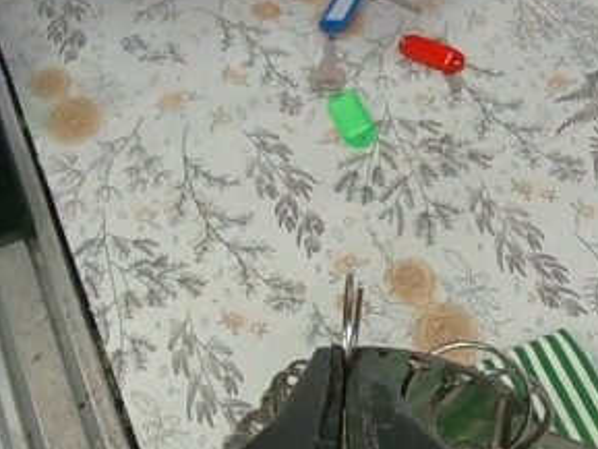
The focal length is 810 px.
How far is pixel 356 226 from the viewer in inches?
19.86

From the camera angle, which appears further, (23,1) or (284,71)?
(23,1)

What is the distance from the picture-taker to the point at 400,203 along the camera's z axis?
20.14 inches

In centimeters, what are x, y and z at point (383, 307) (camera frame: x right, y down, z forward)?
(5.0, 4.9, 47.4)

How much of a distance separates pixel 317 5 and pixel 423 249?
22.3 centimetres

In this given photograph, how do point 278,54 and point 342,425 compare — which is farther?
point 278,54

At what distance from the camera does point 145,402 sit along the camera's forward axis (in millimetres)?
451

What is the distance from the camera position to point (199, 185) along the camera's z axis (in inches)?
20.79

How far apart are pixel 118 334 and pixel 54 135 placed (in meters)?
0.160

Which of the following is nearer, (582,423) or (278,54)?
(582,423)

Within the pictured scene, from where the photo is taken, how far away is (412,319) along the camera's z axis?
0.468 meters

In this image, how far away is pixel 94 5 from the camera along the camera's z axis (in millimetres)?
623

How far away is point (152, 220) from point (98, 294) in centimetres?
5.9

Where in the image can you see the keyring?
[487, 383]

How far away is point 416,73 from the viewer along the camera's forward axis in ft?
1.869

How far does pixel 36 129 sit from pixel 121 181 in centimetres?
7.7

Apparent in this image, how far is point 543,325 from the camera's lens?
0.461 metres

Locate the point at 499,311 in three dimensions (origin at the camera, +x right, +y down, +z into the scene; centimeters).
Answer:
(11.8, 5.1, 46.7)
